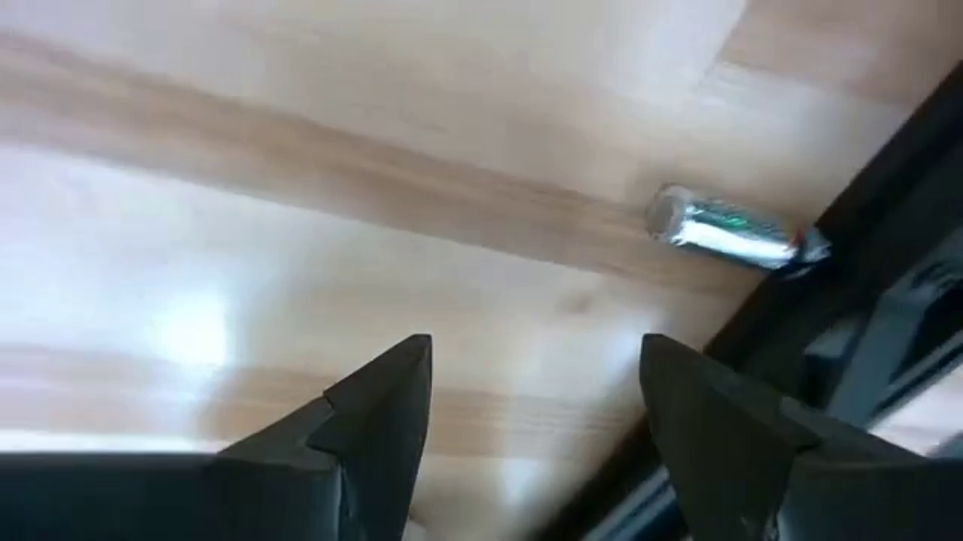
How far does the TCP still need to travel forward to reach the level of the silvery battery near (x=733, y=230)? Use a full sentence. The silvery battery near (x=733, y=230) lies ahead of the gripper tips, along the gripper axis, by 19 millimeters.
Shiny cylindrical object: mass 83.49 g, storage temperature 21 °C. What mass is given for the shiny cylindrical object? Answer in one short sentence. Its mass is given as 83.49 g.
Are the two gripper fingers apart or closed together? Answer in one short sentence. The gripper fingers are apart.
Work out how far left or right the silvery battery near (x=733, y=230) is from the claw. Use a full sentence. Seen from the wrist camera, the silvery battery near (x=733, y=230) is offset from the fingertips by 50 millimeters to the right.
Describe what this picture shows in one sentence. Two dark gripper fingers reach over a pale wooden surface where a shiny silvery cylinder lies beside a black structure.
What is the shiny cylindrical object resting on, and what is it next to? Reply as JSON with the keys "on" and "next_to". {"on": "light wooden surface", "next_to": "black structure"}
